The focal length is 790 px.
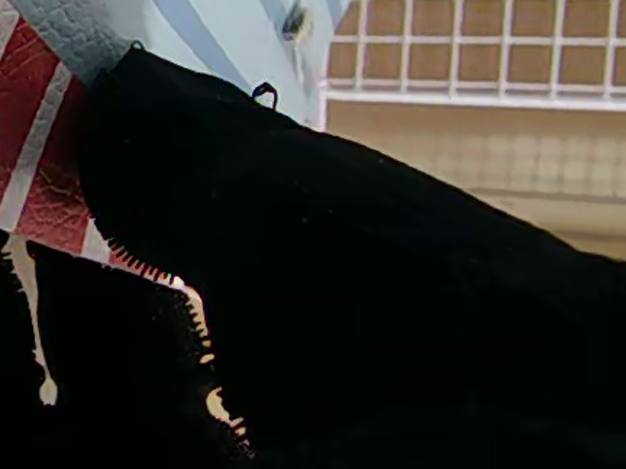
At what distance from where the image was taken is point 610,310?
0.068 m

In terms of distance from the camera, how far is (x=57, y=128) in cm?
9.8

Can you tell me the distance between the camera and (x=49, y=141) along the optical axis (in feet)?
0.318

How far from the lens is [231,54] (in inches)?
5.80

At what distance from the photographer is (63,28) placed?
0.096 meters

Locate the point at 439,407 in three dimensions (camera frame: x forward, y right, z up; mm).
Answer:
(65, 8, -12)

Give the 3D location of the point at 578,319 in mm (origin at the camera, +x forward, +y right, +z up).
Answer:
(67, 18, -6)

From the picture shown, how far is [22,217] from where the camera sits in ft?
0.312

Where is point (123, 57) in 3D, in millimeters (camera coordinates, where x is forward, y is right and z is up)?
(104, -25, 24)

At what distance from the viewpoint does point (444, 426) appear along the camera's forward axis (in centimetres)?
6.4

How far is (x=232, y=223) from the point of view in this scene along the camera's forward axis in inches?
3.02

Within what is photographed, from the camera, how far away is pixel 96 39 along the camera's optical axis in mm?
103
